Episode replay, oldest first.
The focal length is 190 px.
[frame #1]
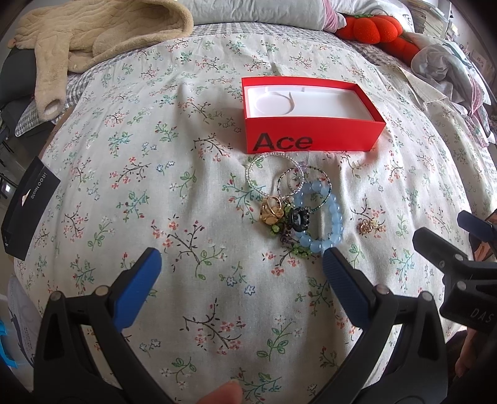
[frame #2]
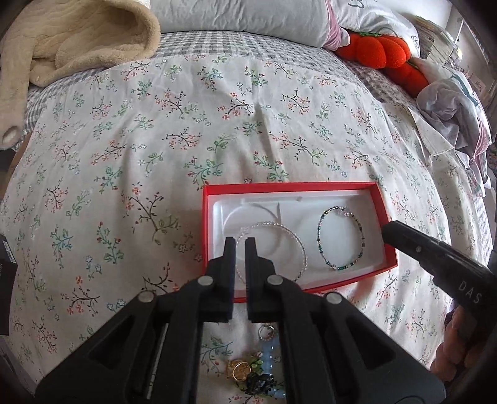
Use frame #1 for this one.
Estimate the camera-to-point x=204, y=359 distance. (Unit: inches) 4.8
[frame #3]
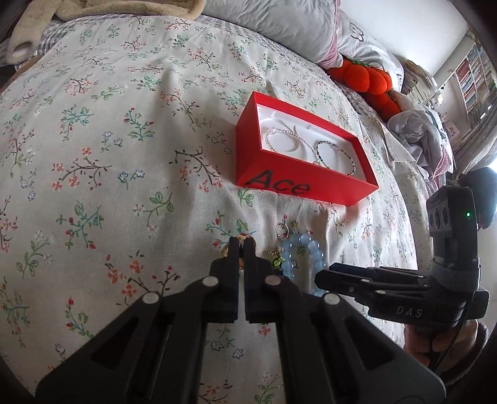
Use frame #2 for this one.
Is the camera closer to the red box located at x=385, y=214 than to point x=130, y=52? Yes.
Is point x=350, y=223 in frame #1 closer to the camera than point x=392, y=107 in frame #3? Yes.
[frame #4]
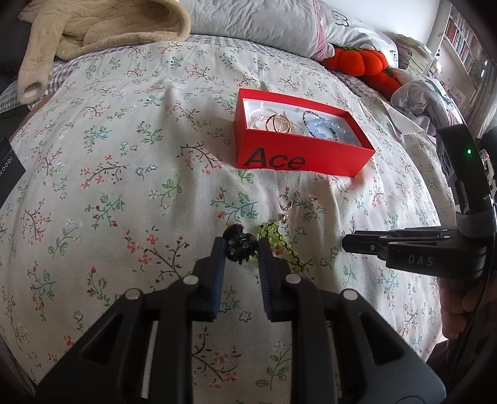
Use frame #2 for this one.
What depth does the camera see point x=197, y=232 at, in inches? 7.4
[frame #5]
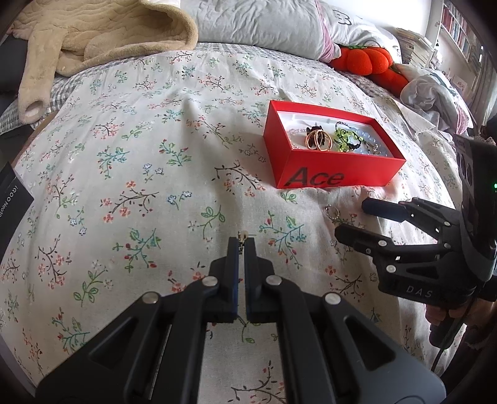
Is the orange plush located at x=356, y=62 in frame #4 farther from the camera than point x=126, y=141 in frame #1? Yes.
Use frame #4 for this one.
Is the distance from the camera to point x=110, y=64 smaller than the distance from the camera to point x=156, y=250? No.
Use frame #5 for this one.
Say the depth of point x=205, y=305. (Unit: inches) 2.6
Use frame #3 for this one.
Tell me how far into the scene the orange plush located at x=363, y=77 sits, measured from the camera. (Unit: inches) 22.7
